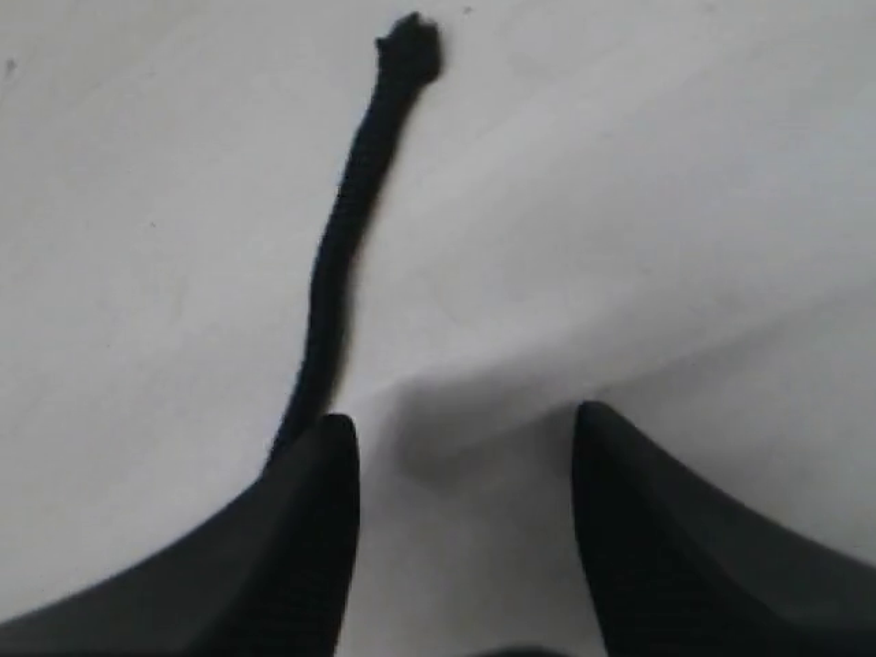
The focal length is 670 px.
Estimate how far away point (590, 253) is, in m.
0.125
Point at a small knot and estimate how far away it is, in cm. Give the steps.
Location: (408, 51)
Endpoints: (379, 54), (440, 46)
Span in the image = √((440 − 379)² + (54 − 46)²) = 62 px
Physical span ≈ 1.2 cm
Depth = focal length × physical span / span in the image = 670 × 1.2 / 62 = 13.0 cm
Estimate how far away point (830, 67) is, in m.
0.115
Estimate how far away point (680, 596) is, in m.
0.069
